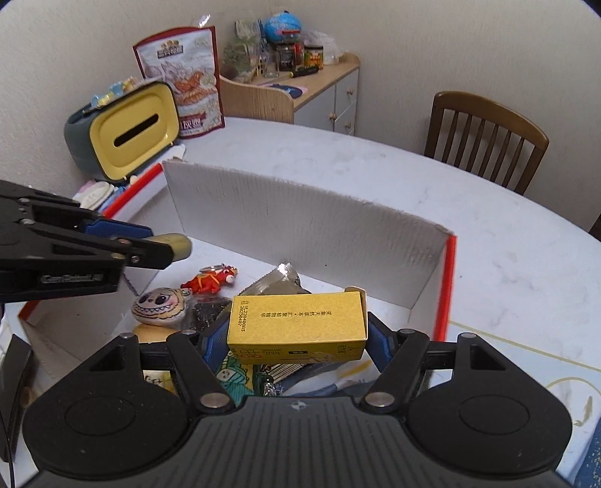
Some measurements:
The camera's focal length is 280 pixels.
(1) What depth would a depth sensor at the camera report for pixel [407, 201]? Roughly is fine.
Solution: 0.36 m
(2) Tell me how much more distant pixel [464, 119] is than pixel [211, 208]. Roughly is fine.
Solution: 0.51 m
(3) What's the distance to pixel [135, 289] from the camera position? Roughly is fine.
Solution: 0.26 m
